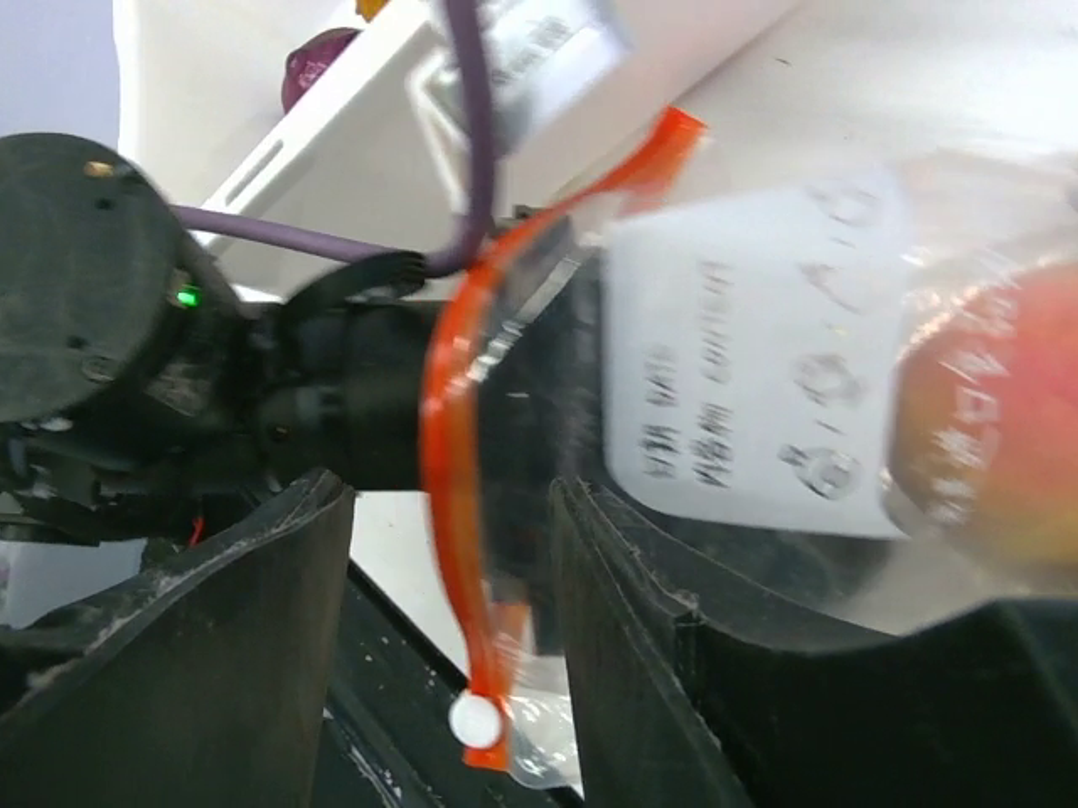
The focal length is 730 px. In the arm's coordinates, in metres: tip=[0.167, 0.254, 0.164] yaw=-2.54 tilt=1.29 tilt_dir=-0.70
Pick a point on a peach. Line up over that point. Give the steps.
Peach: at (1048, 421)
Where the gripper would land: (496, 500)
Gap right in the picture ≈ 0.097 m
Gap up in the picture ≈ 0.018 m
Picture right, in the arm's axes = (cos(yaw), sin(yaw)) = (cos(-2.54), sin(-2.54)) = (-0.824, -0.566)
Picture up, in the arm's axes = (-sin(yaw), cos(yaw)) = (0.566, -0.824)
Move = gap right × picture right + gap up × picture up = 0.097 × (-0.824, -0.566) + 0.018 × (0.566, -0.824) = (-0.070, -0.070) m
New position = tip + move = (0.167, 0.254) + (-0.070, -0.070) = (0.097, 0.184) m
Distance to move = √((-0.070)² + (-0.070)²) = 0.099 m
Lined up before the move (within 0.02 m)? 0.099 ≥ 0.02, so no
